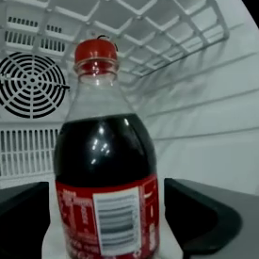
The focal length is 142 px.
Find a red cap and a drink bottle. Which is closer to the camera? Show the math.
Red cap: at (95, 55), depth ≈ 8.0 cm
Drink bottle: at (107, 162), depth ≈ 5.6 cm
Depths: 5.6 < 8.0
Answer: drink bottle
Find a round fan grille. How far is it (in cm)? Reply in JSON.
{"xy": [29, 85], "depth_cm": 13.8}
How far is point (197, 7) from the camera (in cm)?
9.7
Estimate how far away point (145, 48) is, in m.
0.158
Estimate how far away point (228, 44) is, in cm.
13.4
